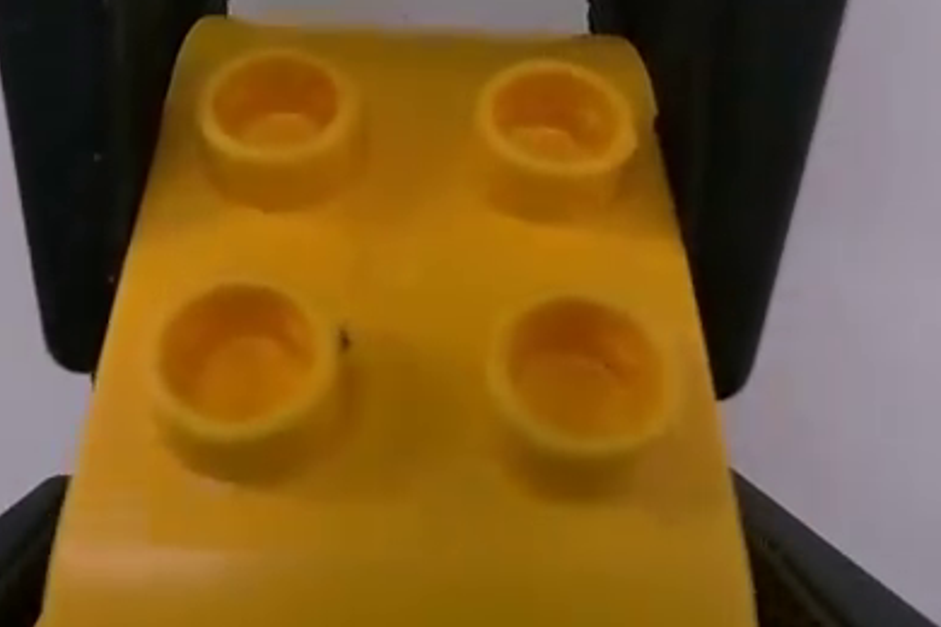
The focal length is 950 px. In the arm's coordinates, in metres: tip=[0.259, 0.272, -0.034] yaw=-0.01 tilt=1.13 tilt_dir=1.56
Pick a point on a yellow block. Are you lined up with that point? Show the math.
Yellow block: at (404, 488)
Where the gripper would land if it went straight down: (388, 526)
Offset right in the picture: about 0.001 m
Offset up in the picture: about -0.010 m (measured in the arm's xy plane; from this camera angle, the point appears above the landing spot)
Picture right, in the arm's axes = (cos(yaw), sin(yaw)) = (cos(-0.01), sin(-0.01)) = (1.000, -0.010)
Picture up, in the arm's axes = (-sin(yaw), cos(yaw)) = (0.010, 1.000)
Move = offset right * picture right + offset up * picture up = 0.001 * (1.000, -0.010) + (-0.010) * (0.010, 1.000) = (0.001, -0.010) m
New position = tip + move = (0.259, 0.272) + (0.001, -0.010) = (0.260, 0.262) m
Distance to move = sqrt(0.001^2 + (-0.010)^2) = 0.010 m
Lined up (within 0.02 m)? 0.010 < 0.02, so yes
